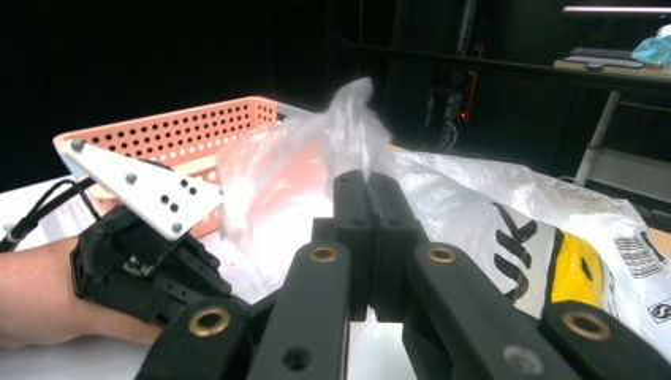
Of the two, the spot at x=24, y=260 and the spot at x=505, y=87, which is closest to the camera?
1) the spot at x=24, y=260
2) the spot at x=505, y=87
1) the spot at x=24, y=260
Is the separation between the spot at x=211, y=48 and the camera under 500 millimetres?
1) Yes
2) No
2) No
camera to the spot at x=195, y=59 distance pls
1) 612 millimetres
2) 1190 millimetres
2) 1190 millimetres
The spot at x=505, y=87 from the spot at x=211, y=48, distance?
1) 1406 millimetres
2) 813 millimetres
1) 1406 millimetres
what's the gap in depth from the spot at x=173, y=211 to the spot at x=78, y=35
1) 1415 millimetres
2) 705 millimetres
2) 705 millimetres
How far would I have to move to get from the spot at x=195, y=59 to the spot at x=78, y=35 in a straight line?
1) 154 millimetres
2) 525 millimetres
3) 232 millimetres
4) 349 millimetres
4) 349 millimetres
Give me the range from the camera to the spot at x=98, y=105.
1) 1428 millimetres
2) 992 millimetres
2) 992 millimetres
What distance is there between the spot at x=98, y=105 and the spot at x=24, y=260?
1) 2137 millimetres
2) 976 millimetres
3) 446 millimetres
2) 976 millimetres
